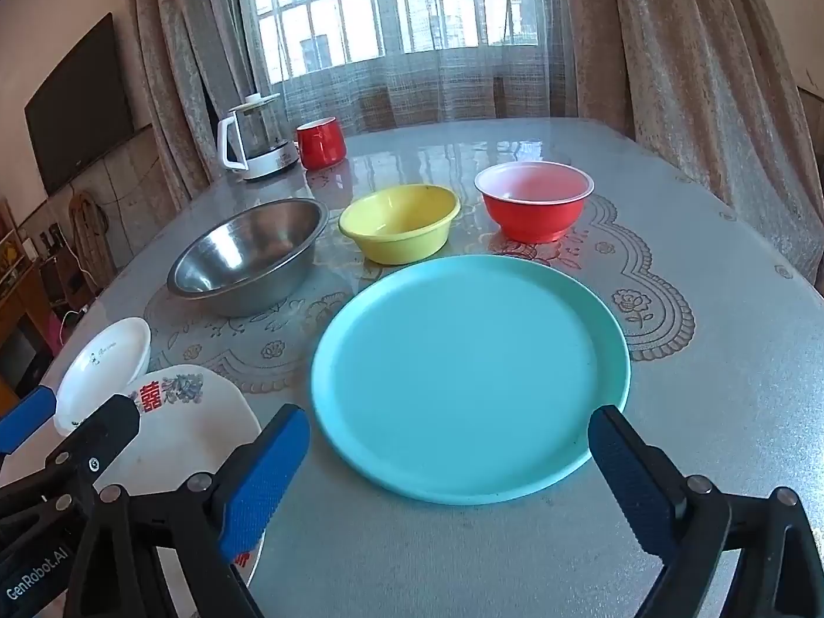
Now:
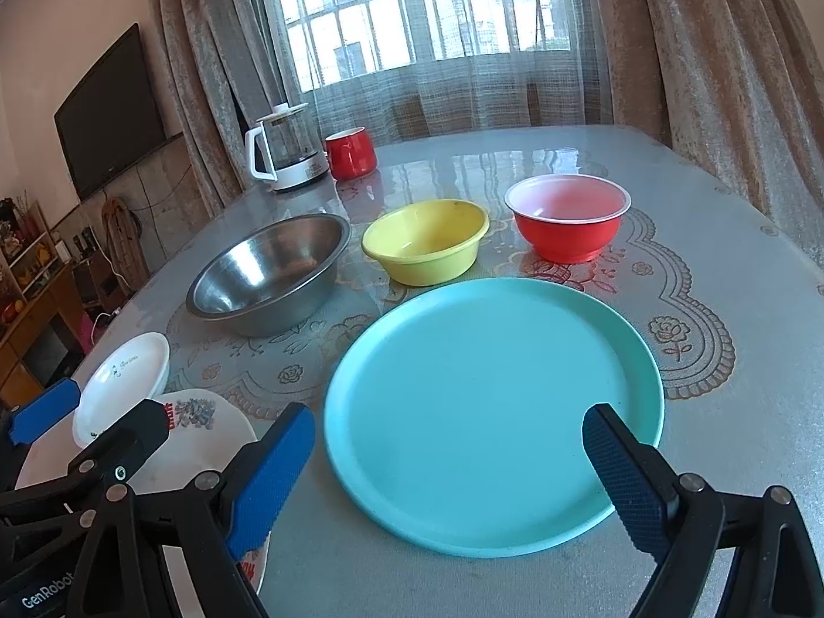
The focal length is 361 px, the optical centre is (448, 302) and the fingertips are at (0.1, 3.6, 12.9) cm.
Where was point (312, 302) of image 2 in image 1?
[290, 282]
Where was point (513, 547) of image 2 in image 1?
[499, 493]
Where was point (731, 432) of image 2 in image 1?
[694, 390]
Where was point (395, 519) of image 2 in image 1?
[384, 474]
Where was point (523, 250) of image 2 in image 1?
[491, 232]
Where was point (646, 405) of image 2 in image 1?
[613, 366]
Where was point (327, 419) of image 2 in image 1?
[314, 388]
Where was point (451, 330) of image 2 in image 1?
[427, 303]
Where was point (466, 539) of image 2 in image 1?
[454, 489]
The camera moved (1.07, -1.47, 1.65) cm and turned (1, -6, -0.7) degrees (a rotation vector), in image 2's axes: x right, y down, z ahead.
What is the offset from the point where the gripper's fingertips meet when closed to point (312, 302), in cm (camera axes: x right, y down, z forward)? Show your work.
Same point in image 1: (290, 282)
Lens distortion: too large to triangulate
Estimated depth ~ 28.8 cm
Right of the camera ~ -11.4 cm
Down from the camera ~ 0.0 cm
Offset = (right, down, depth) - fingertips = (-11.4, 0.0, 28.8) - (0.1, 3.6, 12.9) = (-11.5, -3.6, 15.9) cm
Between the fingers? no
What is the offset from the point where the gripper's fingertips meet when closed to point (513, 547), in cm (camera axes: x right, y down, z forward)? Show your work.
Same point in image 1: (499, 493)
Lens distortion: too large to triangulate
Estimated depth ~ 13.1 cm
Right of the camera ~ 2.9 cm
Down from the camera ~ 10.9 cm
Offset = (right, down, depth) - fingertips = (2.9, 10.9, 13.1) - (0.1, 3.6, 12.9) = (2.8, 7.3, 0.2) cm
Between the fingers? no
